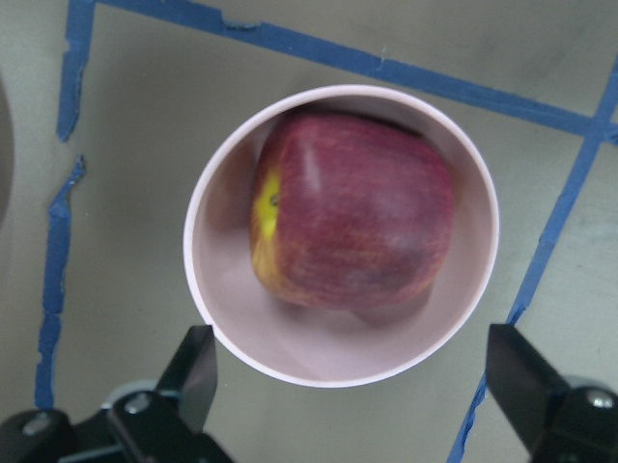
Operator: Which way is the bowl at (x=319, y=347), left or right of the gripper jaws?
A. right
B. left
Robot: B
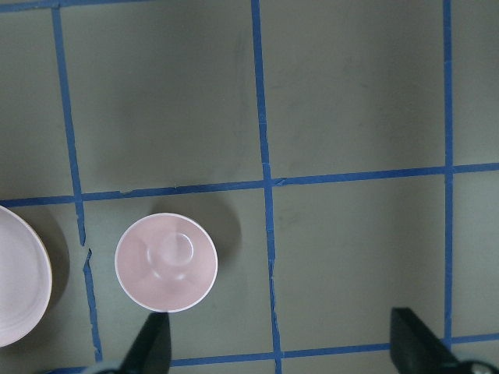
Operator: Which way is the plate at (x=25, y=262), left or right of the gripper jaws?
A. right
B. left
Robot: B
